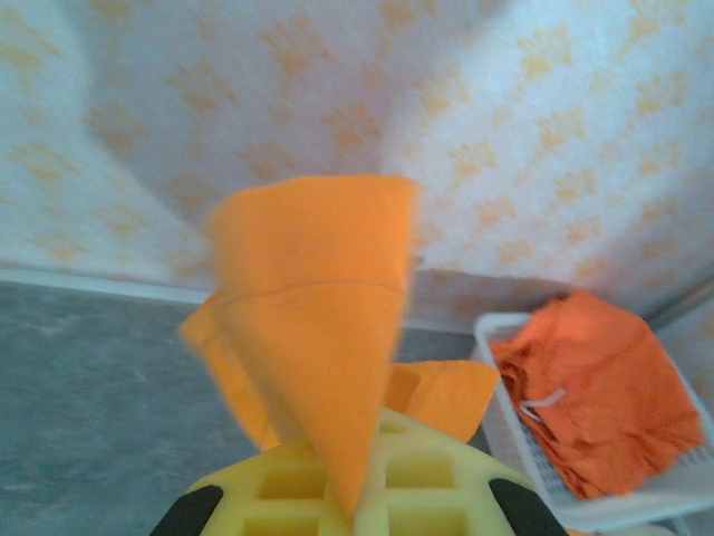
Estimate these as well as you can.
Depth reading at the spot at pixel 567,367, in millimeters? A rough figure will do. Return JSON. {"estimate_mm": 645}
If you measured from the camera, would the spot at pixel 28,310 or the spot at pixel 142,20 be closer? Return JSON. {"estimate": "spot at pixel 142,20"}
Report the depth value at the spot at pixel 461,95. [millimeters] A rough figure will do. Return JSON. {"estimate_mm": 418}
Tell me the distance from the camera to the spot at pixel 266,45. [millimeters] A rough figure will do. Return JSON. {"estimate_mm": 367}
Tell me the distance from the camera to the spot at pixel 121,17. [millimeters] A rough figure will do. Return JSON. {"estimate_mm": 341}
